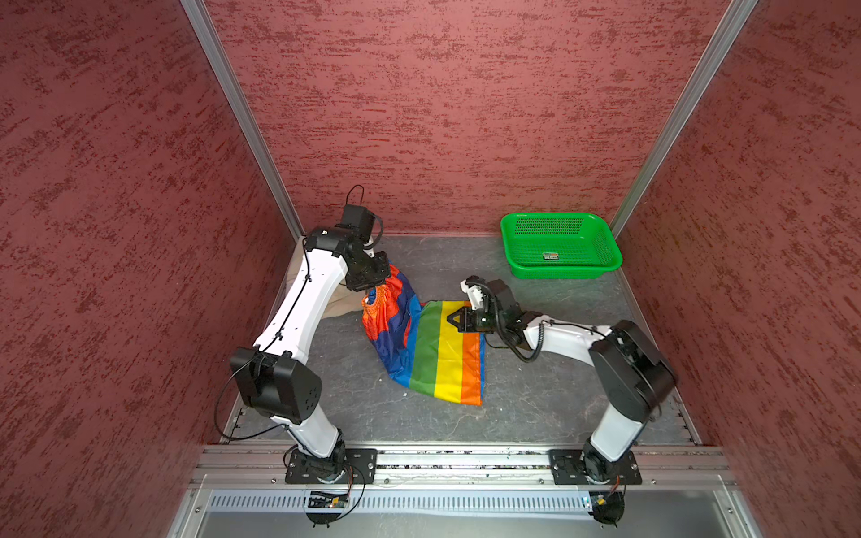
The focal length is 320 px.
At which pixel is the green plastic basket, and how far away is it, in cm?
(578, 246), 121.2 cm
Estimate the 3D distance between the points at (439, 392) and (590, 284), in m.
0.641
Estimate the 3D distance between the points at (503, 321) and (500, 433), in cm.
30.1
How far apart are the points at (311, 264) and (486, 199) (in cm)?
75.4
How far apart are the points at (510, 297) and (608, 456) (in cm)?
35.8
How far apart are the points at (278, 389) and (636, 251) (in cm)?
114.3
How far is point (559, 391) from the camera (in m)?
0.873
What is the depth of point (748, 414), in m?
0.714
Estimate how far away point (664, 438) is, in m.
0.804
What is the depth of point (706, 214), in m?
0.834
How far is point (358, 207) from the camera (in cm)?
63.5
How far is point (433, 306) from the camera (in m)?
1.023
